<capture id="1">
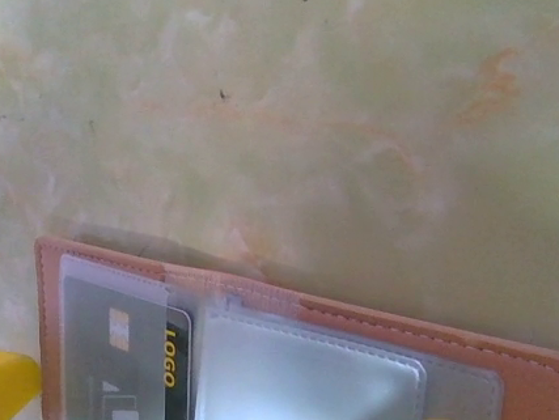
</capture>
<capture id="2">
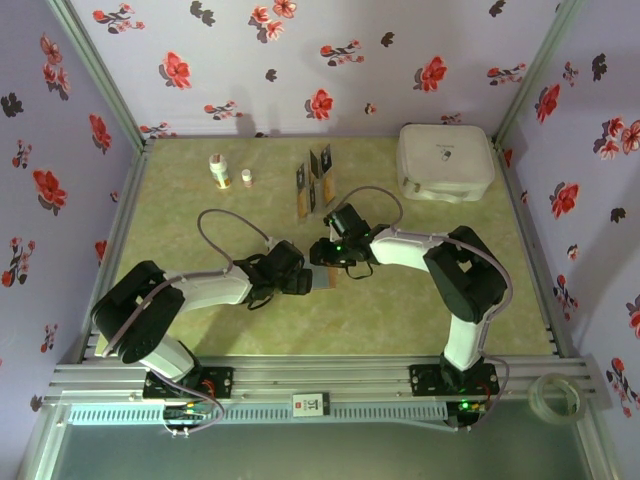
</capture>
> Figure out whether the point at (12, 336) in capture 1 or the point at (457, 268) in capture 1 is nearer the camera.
point at (457, 268) in capture 1
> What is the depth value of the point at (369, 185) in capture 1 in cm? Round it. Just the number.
11
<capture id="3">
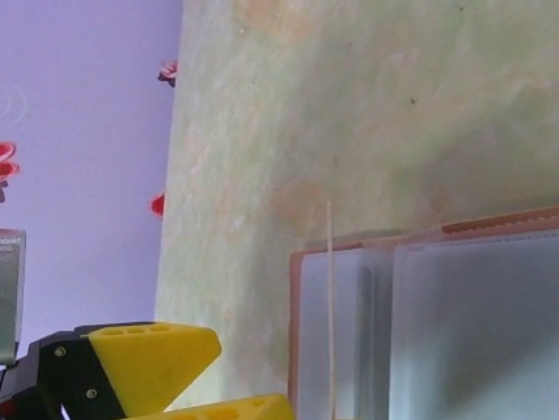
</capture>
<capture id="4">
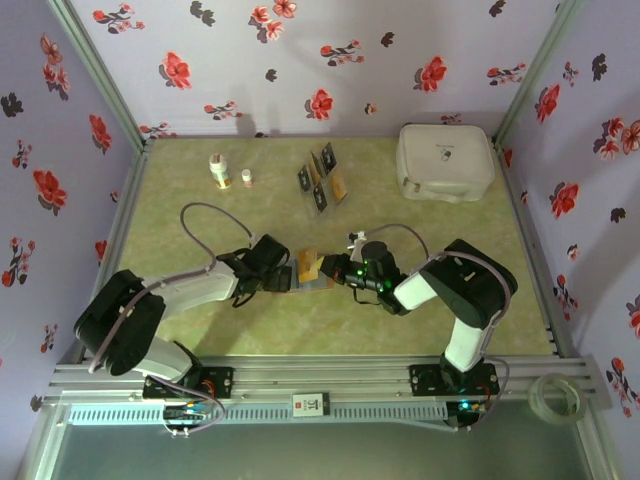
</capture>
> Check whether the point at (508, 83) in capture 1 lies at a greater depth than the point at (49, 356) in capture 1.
no
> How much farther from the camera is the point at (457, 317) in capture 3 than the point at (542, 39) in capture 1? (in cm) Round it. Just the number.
4
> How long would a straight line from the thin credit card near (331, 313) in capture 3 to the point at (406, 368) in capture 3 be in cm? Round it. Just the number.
4
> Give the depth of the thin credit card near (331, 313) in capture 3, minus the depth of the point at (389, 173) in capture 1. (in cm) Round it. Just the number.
6
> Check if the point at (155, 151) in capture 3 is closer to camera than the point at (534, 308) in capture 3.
no
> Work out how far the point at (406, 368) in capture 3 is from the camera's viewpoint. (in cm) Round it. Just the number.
14
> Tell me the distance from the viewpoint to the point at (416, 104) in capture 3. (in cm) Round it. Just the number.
16
